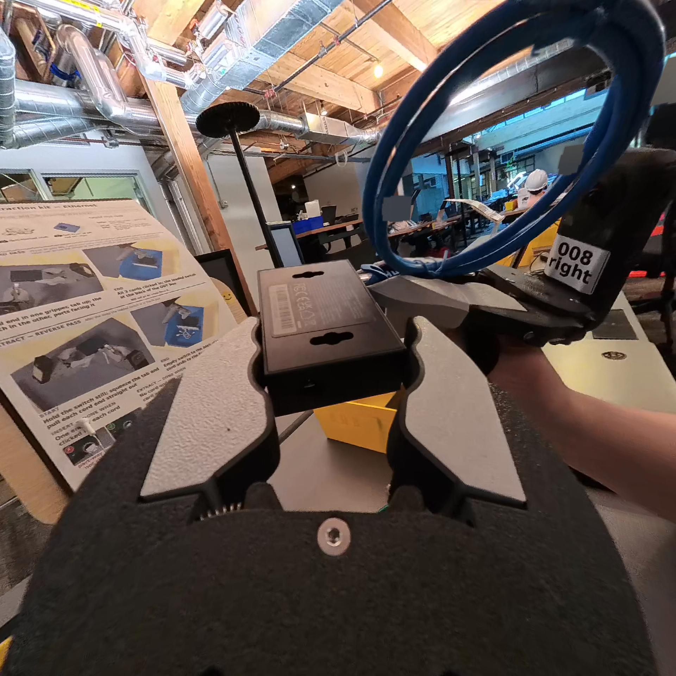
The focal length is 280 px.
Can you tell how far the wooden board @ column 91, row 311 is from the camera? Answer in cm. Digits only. 37.5
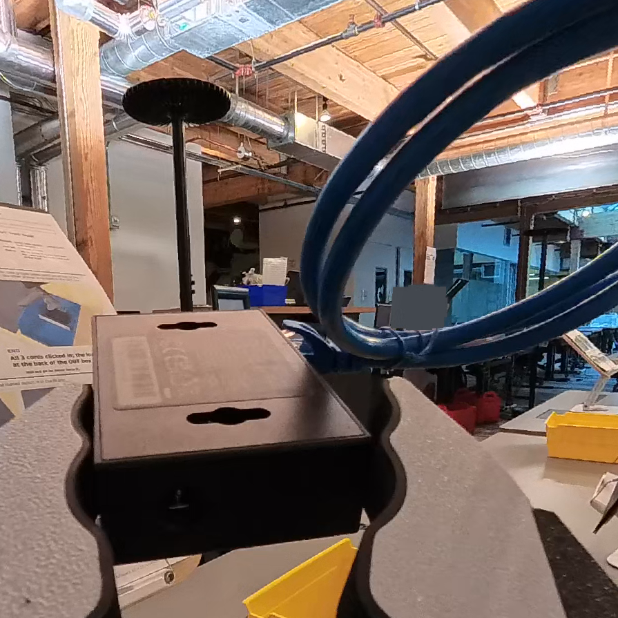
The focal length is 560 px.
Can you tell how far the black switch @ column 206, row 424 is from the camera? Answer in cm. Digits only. 10.6
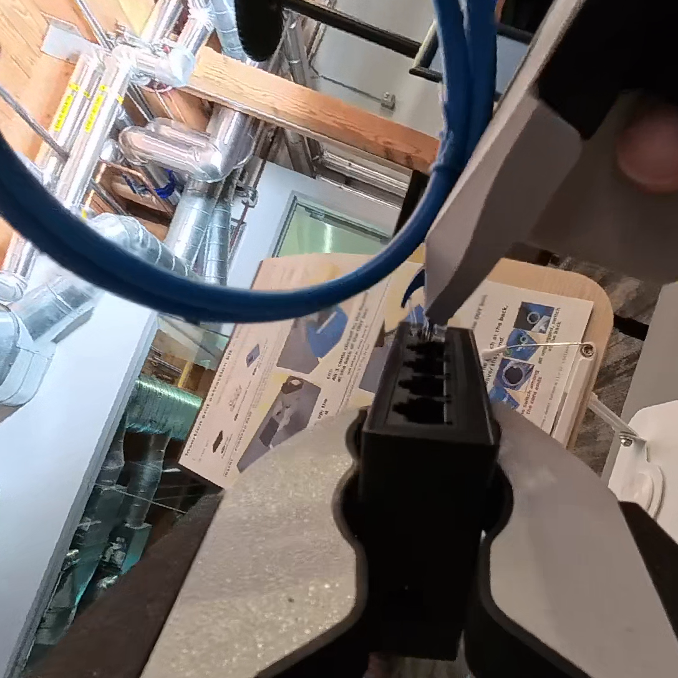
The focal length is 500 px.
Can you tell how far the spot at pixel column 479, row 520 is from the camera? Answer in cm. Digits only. 8.3
